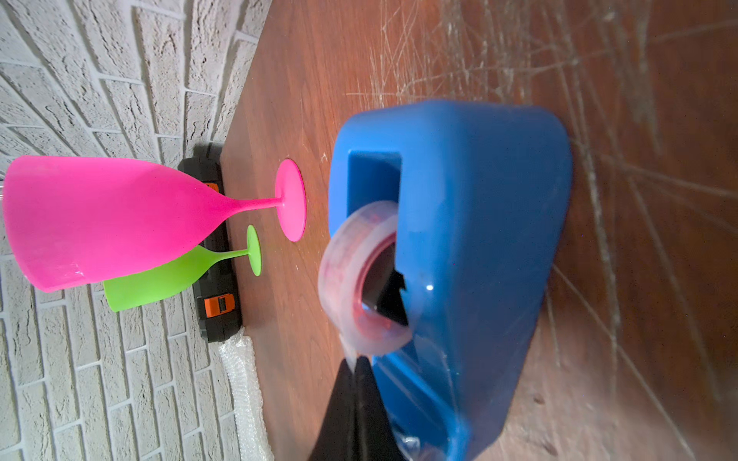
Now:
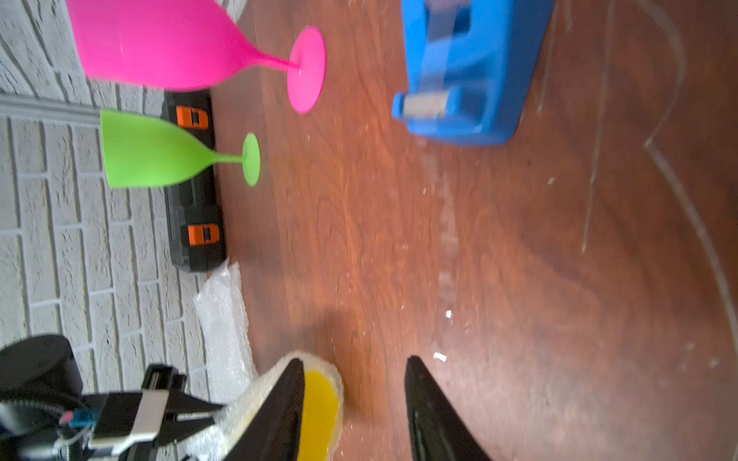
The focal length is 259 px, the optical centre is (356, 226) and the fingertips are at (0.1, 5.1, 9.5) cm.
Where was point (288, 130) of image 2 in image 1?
[281, 252]
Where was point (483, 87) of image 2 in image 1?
[445, 447]
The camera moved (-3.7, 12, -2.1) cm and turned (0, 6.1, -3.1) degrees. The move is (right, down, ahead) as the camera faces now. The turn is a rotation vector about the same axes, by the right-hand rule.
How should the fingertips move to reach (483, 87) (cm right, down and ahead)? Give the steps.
In image 1: (445, 447)
Lens distortion: small
Without the rotation = (445, 447) rotated by (0, -6.1, 3.1) degrees = (404, 445)
Parallax in y = 445 - 87 = 358 px
Pixels from centre = 445 - 226 = 219 px
Depth = (focal length × move down - pixels from centre × move ahead) / parallax = (259 × 12 - 219 × (-2.1)) / 358 = (3108 - (-459.9)) / 358 = 3567.9 / 358 = 10.0 cm
Right of the camera ≈ 4.9 cm
Down from the camera ≈ -5.0 cm
From the fingertips = (right, down, depth) - fingertips = (4.9, -5.0, 10.0) - (0.1, 5.1, 9.5) = (4.8, -10.1, 0.5) cm
Between the fingers? no
